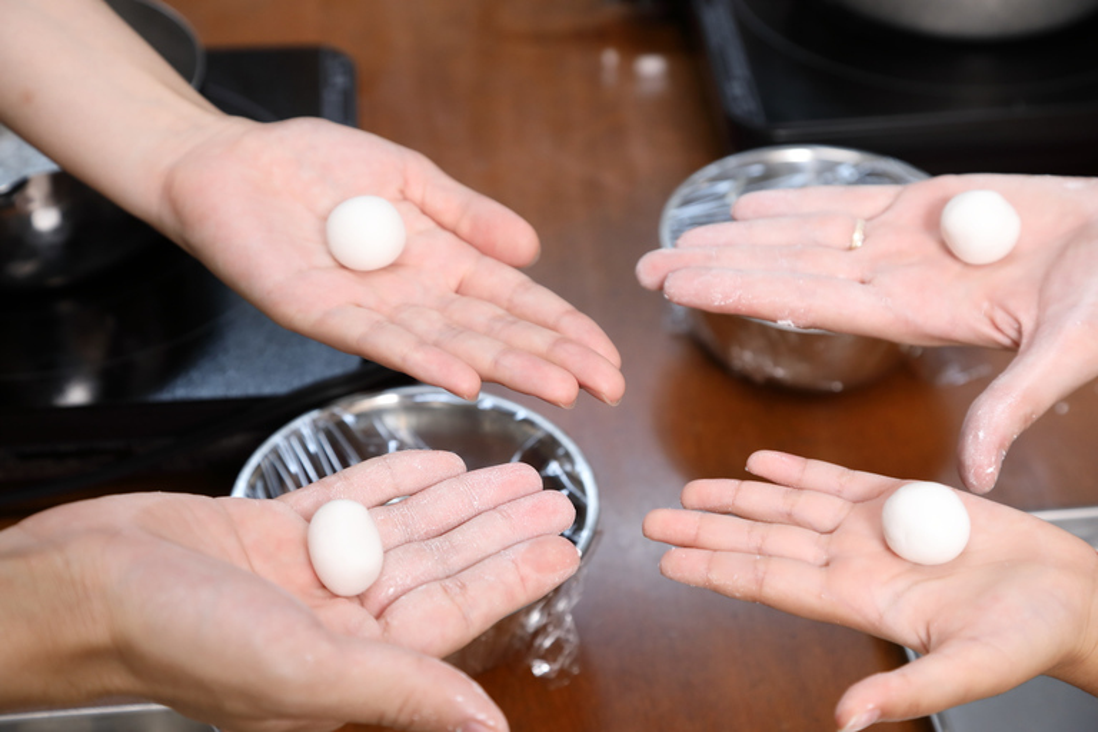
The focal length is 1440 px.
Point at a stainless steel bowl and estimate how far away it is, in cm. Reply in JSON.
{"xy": [478, 449], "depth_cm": 58.6}
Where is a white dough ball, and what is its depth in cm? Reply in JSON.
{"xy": [345, 546], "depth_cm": 48.7}
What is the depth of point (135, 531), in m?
0.46
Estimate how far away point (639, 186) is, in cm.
74.9
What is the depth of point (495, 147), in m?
0.77
